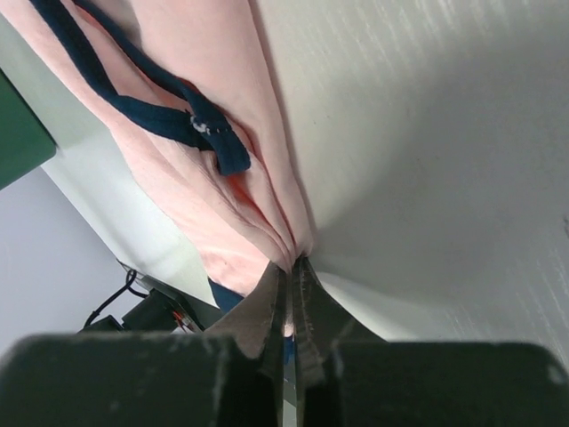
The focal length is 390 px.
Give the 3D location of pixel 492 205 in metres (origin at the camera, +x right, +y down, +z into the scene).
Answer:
(0.039, -0.002, 0.071)

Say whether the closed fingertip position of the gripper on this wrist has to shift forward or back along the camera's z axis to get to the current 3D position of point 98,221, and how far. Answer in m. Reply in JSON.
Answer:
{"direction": "forward", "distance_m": 0.423}

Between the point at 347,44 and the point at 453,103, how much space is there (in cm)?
2.3

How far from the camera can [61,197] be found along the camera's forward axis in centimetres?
74.2

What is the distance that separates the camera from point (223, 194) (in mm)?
119

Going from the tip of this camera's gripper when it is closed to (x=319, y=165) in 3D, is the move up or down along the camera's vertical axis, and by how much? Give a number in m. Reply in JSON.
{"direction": "up", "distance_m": 0.029}

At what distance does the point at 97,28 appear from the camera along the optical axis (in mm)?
120

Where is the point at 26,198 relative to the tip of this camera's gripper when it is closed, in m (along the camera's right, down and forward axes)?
(-0.483, -0.044, 0.564)

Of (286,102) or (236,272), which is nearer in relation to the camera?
(286,102)

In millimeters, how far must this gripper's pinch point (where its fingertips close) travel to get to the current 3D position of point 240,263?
23

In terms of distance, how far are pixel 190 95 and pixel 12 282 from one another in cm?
81.3

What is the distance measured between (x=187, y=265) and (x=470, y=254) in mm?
262

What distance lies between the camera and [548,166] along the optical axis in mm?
59

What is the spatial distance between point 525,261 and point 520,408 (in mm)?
55

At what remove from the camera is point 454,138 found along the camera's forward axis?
0.222 feet

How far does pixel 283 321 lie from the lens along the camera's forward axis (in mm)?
83

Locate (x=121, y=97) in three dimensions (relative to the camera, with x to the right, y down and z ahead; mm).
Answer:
(-49, -35, 114)

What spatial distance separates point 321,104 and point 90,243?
81.7 centimetres

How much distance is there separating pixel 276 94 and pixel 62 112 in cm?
26.1

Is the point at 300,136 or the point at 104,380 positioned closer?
the point at 104,380

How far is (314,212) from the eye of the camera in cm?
11.6

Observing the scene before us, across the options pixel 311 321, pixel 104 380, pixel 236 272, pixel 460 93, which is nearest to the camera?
pixel 104 380

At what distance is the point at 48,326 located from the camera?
77.8cm

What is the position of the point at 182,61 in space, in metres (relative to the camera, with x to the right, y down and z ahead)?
(-0.027, -0.041, 0.102)

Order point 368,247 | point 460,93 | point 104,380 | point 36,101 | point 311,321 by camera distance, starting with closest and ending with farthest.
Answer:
point 104,380, point 460,93, point 311,321, point 368,247, point 36,101

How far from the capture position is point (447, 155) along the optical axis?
0.232 ft

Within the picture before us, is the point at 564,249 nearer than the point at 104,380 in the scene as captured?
No
